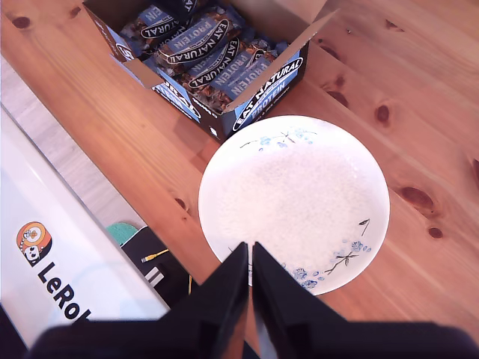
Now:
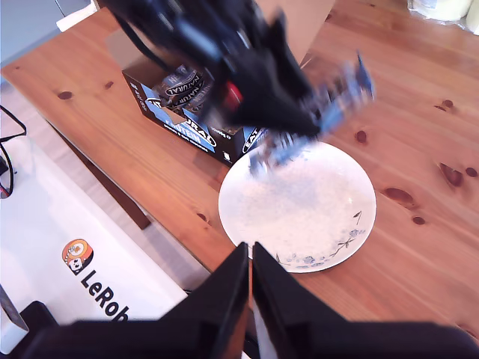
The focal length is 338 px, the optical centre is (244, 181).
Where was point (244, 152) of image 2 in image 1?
[235, 129]
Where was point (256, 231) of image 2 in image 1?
[242, 230]
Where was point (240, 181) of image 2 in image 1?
[228, 165]
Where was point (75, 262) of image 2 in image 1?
[32, 250]
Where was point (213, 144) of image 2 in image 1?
[198, 115]
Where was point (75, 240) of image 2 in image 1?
[31, 223]
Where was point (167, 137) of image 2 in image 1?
[143, 93]
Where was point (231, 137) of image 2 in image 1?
[218, 116]
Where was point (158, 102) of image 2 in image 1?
[129, 51]
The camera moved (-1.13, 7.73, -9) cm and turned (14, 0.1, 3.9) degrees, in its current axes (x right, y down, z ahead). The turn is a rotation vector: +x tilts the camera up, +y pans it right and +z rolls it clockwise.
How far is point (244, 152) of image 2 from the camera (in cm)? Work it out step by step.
In image 1: (235, 129)
Lens distortion: small
With the camera's turn undone = (235, 129) rotated by (-14, -0.1, -3.9) degrees = (234, 213)
Disparity in y = 213 - 152 = 61 px
Pixels from centre = 213 - 181 = 32 px
Depth = (focal length · move down - pixels from centre · move ahead) / disparity = (338 · 7.73 - 32 · (-9)) / 61 = (2612.74 - (-288)) / 61 = 2900.74 / 61 = 47.6 cm
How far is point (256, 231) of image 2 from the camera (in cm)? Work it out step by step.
In image 1: (242, 230)
Lens distortion: small
With the camera's turn undone = (242, 230) rotated by (-14, -0.1, -3.9) degrees = (248, 319)
Disparity in y = 319 - 231 = 88 px
Pixels from centre = 319 - 181 = 138 px
Depth = (focal length · move down - pixels from centre · move ahead) / disparity = (338 · 7.73 - 138 · (-9)) / 88 = (2612.74 - (-1242)) / 88 = 3854.74 / 88 = 43.8 cm
